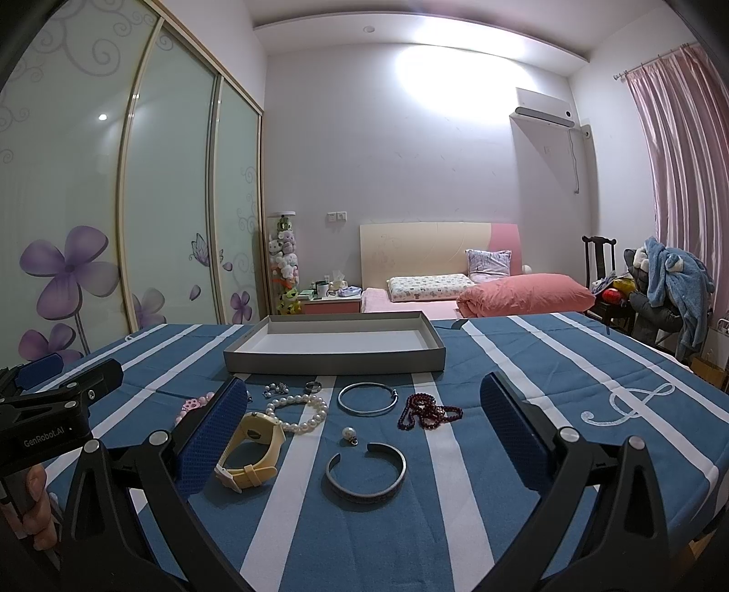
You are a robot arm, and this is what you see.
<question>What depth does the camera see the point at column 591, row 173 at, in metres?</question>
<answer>2.154 metres</answer>
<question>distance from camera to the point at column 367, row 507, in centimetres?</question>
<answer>16.5 centimetres</answer>
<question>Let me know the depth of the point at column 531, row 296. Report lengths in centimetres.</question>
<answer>120.6 centimetres</answer>
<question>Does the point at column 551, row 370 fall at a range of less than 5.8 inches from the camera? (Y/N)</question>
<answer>N</answer>
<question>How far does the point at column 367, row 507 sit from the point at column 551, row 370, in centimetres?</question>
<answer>31.6 centimetres</answer>
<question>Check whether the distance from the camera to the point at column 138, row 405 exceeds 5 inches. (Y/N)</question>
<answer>Y</answer>
